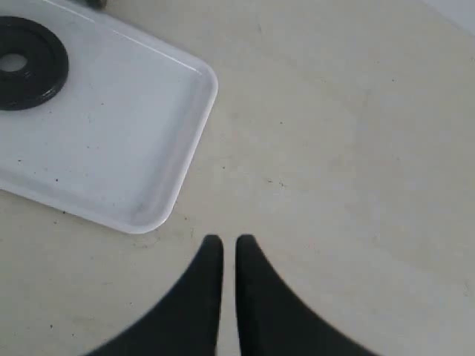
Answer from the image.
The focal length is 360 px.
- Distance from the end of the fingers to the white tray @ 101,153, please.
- 252 mm.
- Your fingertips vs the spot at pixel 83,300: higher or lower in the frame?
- Higher.
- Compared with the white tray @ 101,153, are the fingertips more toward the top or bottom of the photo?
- Bottom.
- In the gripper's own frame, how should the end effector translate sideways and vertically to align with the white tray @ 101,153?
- Left by 121 mm; down by 38 mm.
